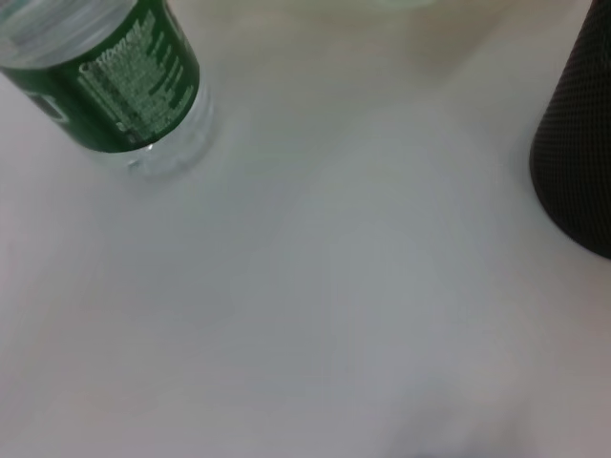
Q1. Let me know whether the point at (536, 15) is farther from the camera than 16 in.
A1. no

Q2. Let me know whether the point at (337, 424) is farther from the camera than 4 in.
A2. yes

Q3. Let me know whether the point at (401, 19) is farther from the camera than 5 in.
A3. yes

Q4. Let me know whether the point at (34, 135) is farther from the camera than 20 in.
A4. no

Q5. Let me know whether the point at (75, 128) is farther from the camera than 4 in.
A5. yes

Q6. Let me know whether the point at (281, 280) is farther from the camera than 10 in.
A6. no

